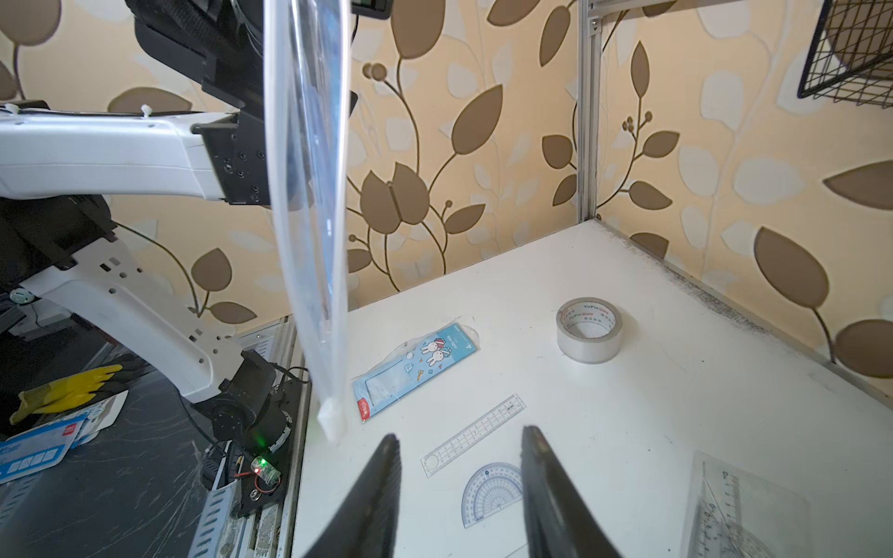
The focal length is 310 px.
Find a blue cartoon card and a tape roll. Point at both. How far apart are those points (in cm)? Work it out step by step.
Blue cartoon card: pixel (448, 345), depth ≈ 57.4 cm
Tape roll: pixel (590, 322), depth ≈ 52.1 cm
Gap in the image plane ≈ 24.3 cm
Depth gap = 57.4 - 52.1 = 5.3 cm
Distance = sqrt(gap in the image plane^2 + depth gap^2) = sqrt(24.3^2 + 5.3^2) = 24.9 cm
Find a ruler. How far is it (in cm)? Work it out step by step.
Pixel: (509, 408)
Edges: (424, 468), (521, 400)
Size in the image = sqrt((521 - 424)^2 + (468 - 400)^2) = 118 px
Actual size ≈ 16.0 cm
Depth = focal length * actual size / size in the image = 310 * 16.0 / 118 = 42.0 cm
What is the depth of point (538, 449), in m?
0.086
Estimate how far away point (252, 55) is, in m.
0.206
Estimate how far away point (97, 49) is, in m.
0.473
